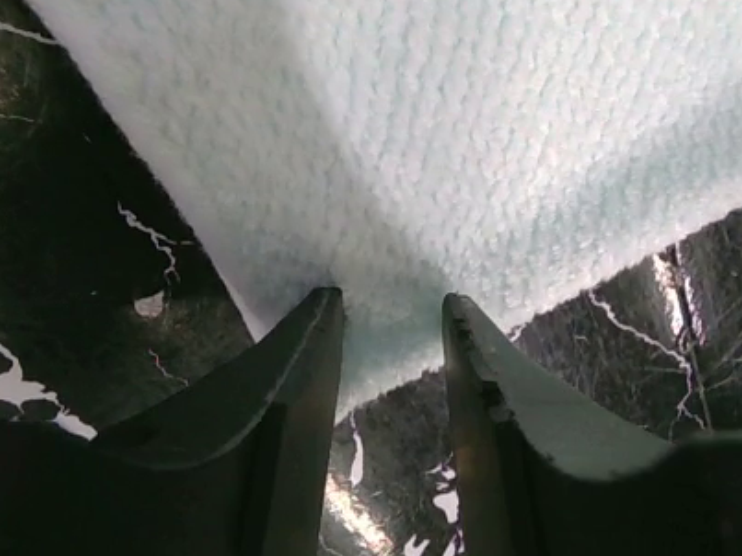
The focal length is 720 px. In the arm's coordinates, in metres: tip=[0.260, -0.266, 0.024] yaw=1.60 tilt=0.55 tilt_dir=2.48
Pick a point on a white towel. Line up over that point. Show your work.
White towel: at (428, 35)
Where the gripper would land: (379, 303)
Gap right in the image: about 0.009 m
Gap up in the image: about 0.057 m
Image right, in the arm's axes = (cos(yaw), sin(yaw)) = (cos(1.60), sin(1.60)) = (-0.029, 1.000)
Image up, in the arm's axes = (-sin(yaw), cos(yaw)) = (-1.000, -0.029)
Move = gap right * image right + gap up * image up = 0.009 * (-0.029, 1.000) + 0.057 * (-1.000, -0.029) = (-0.057, 0.007) m
Goal = tip + move = (0.260, -0.266) + (-0.057, 0.007) = (0.203, -0.259) m
Distance to move = sqrt((-0.057)^2 + 0.007^2) = 0.057 m
Lined up before moving (within 0.02 m)? 0.057 >= 0.02, so no
